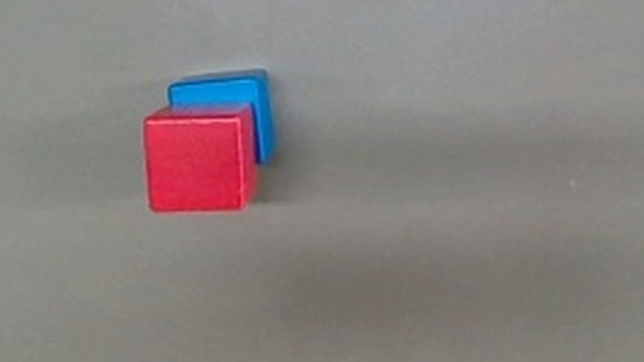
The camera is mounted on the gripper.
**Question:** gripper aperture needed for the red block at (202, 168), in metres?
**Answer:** 0.054 m

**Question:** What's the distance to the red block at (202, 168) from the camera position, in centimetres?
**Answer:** 47.3 cm

